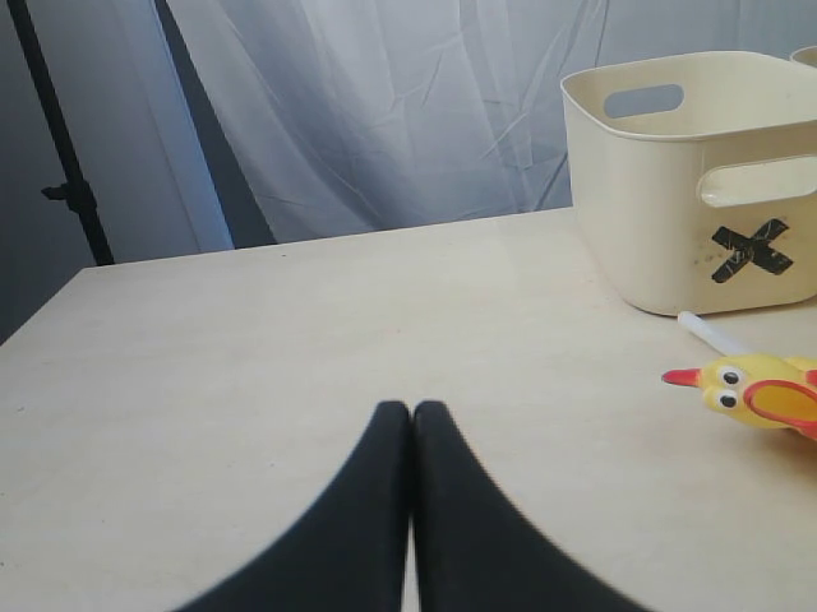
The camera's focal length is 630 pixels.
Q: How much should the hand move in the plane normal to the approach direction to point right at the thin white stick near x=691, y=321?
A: Move the gripper 20.3 centimeters to the right and 11.8 centimeters down.
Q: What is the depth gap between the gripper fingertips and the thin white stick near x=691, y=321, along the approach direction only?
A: 31.5 centimeters in the pointing direction.
